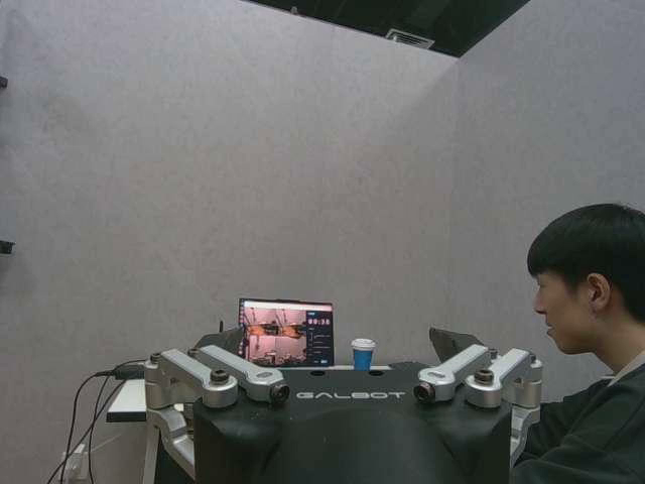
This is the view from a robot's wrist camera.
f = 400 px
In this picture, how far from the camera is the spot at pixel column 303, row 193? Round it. Maybe 1.64 meters.
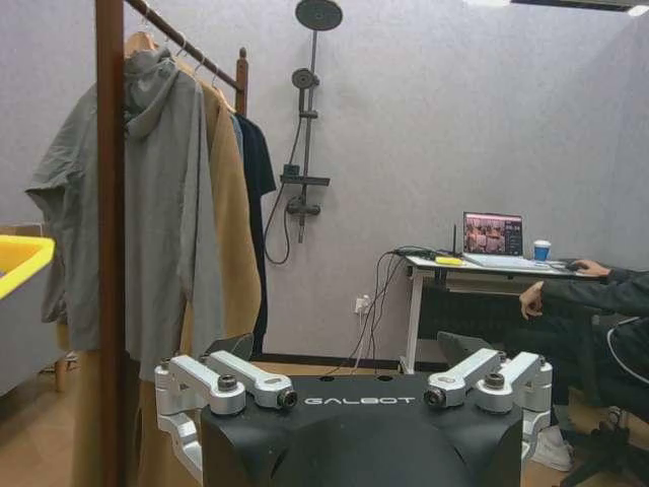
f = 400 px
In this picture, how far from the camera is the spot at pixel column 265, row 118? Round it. Maybe 2.30 meters.
